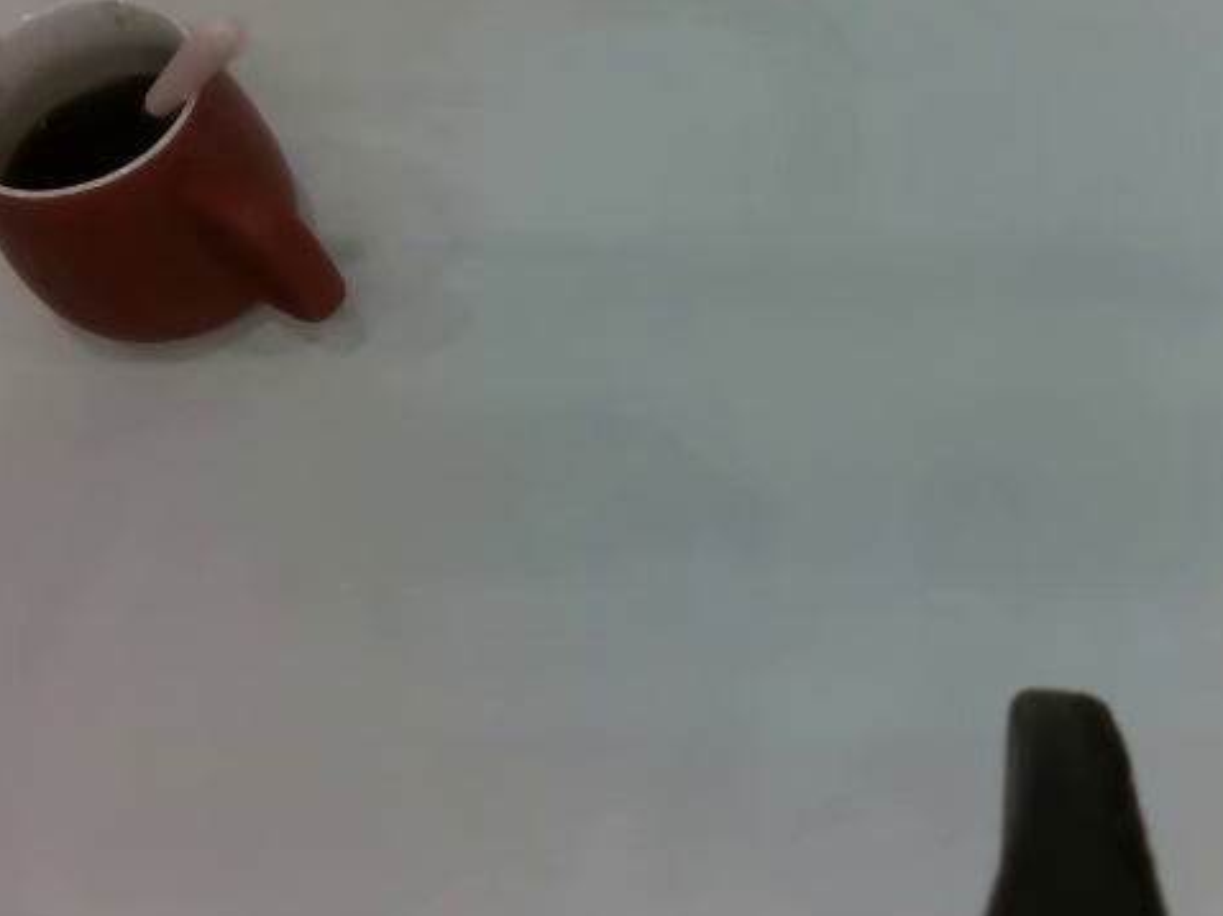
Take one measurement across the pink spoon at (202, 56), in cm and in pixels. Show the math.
Physical span ≈ 4.3 cm
Opposite edges: (155, 113), (232, 20)
Span in pixels = √((232 - 155)² + (113 - 20)²) = 121 px
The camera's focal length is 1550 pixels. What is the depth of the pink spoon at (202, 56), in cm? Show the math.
Depth = focal length × physical span / span in pixels = 1550 × 4.3 / 121 = 55.1 cm
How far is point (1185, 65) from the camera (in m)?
0.621
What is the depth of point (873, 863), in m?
0.467
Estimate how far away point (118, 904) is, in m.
0.462
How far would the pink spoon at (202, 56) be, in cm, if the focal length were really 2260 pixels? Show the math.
Depth = focal length × physical span / span in pixels = 2260 × 4.3 / 121 = 80.3 cm
